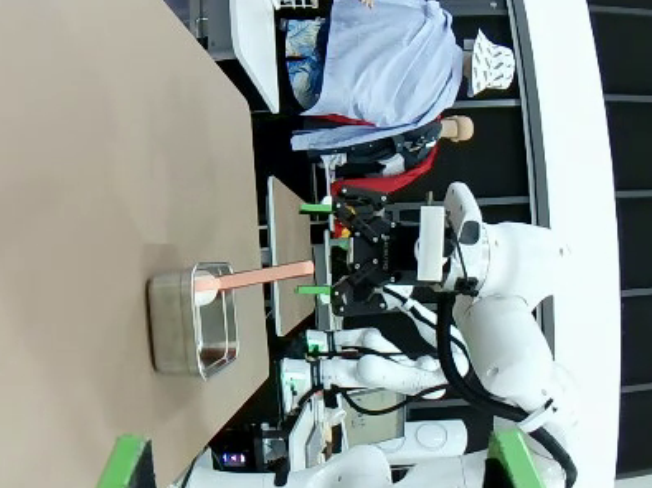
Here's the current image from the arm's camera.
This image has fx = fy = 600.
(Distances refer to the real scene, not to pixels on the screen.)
The distance separating the spot at (78, 200) and the spot at (12, 361) is roughly 17 cm.
Between the spot at (165, 91) and the spot at (12, 361), the nearer to the camera turns out to be the spot at (12, 361).
The spot at (177, 286) and the spot at (557, 165) are 433 cm apart.
Between the spot at (200, 81) and the spot at (78, 200), the nearer to the camera turns out to be the spot at (78, 200).
From the spot at (200, 81) to the spot at (165, 91) it is 18 cm.
In camera coordinates, the spot at (487, 284) has a depth of 69 cm.
When the spot at (177, 286) and the spot at (557, 165) are compared by distance to the camera, the closer is the spot at (177, 286).
